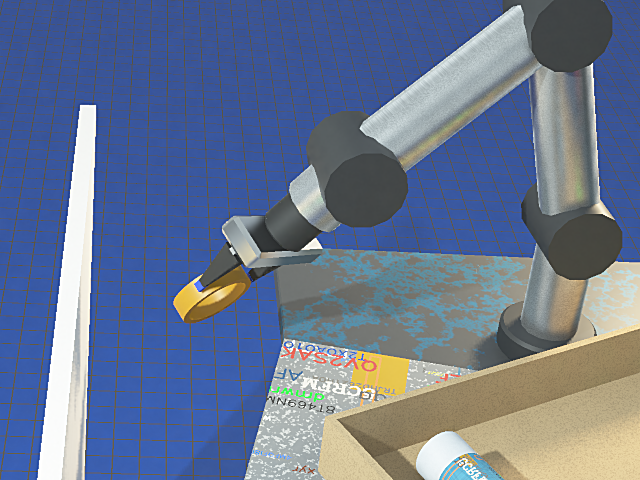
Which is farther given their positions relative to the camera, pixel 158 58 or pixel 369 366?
pixel 158 58

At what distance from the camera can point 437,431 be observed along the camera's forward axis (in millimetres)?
1697

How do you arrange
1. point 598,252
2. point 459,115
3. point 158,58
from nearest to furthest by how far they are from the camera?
point 459,115 < point 598,252 < point 158,58

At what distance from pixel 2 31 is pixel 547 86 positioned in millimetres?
2815

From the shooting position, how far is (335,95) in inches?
160.18

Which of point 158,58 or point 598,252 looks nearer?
point 598,252

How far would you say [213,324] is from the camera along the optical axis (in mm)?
3066

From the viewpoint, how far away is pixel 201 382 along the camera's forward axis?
2892mm

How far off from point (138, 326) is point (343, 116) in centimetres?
146.7

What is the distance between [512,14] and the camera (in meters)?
1.62

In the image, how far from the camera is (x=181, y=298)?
5.633 ft

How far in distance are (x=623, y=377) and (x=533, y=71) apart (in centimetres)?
43.3

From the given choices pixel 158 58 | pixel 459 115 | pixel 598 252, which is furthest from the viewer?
pixel 158 58

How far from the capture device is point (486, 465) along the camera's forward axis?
157.6 centimetres

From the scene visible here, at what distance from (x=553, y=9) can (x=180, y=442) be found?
1.39 meters

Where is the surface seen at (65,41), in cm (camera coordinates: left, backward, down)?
(71.3, -418.5, -55.6)

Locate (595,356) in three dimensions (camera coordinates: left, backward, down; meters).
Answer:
(-0.330, -1.789, 0.139)

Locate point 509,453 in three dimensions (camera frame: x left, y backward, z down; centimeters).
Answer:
(-21.4, -169.0, 24.1)

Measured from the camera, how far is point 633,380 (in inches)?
72.44

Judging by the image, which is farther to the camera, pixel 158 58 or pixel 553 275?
pixel 158 58

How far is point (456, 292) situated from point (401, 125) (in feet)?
1.40

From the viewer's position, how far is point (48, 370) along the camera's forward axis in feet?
9.43

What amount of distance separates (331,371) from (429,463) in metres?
0.24
